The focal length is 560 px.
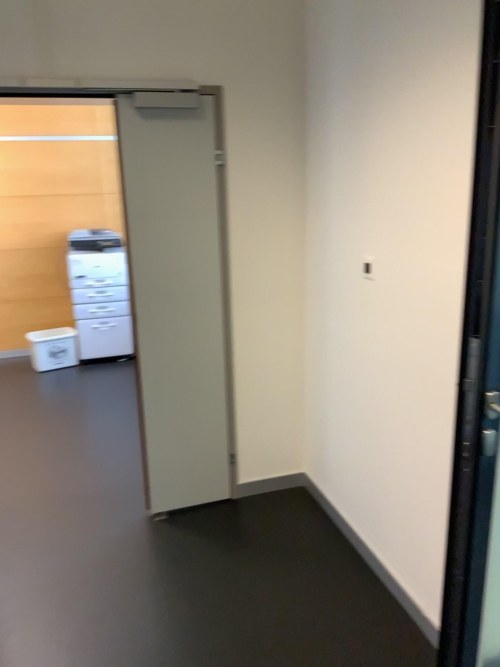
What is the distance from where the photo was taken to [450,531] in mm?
1517

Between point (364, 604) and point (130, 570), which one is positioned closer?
point (364, 604)

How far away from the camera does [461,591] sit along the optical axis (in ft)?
4.94

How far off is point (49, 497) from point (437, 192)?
8.19 ft

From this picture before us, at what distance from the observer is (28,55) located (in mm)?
2229

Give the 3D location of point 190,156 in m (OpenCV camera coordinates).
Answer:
(-0.26, -0.76, 2.50)

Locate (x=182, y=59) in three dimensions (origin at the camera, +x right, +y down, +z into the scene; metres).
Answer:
(-0.29, -1.16, 2.41)

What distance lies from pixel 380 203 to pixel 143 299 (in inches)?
46.2

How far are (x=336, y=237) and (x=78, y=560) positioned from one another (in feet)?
6.03

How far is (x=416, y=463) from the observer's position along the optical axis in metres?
1.95

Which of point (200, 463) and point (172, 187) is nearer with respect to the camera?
point (172, 187)

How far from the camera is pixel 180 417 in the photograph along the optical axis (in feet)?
9.12

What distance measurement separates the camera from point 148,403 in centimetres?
271

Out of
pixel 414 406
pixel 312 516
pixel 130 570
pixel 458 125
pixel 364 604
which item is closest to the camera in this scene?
pixel 458 125

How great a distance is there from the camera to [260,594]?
2.25m

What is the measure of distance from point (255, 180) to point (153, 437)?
4.42 feet

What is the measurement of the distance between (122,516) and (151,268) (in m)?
1.27

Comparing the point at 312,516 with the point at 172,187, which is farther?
the point at 312,516

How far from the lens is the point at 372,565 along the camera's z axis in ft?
7.73

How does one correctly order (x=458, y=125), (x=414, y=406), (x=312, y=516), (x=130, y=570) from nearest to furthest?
(x=458, y=125) → (x=414, y=406) → (x=130, y=570) → (x=312, y=516)

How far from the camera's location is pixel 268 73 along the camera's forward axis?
2535 mm

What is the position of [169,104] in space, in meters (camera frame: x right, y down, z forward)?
(-0.34, -0.96, 2.39)

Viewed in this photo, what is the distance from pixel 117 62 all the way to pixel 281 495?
2.22m
